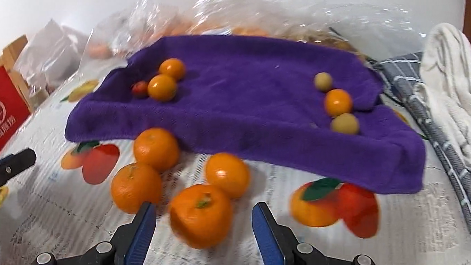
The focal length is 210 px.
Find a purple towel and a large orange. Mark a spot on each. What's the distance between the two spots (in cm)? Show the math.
Purple towel: at (248, 98), depth ≈ 23.4 cm
Large orange: at (200, 211), depth ≈ 11.9 cm
Offset in the image plane ≈ 10.8 cm
Depth offset = 23.4 - 11.9 = 11.5 cm
Total distance = √(offset in the image plane² + depth offset²) = √(10.8² + 11.5²) = 15.8 cm
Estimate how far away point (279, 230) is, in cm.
8.5
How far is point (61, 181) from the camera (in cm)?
19.0
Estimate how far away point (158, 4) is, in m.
0.359
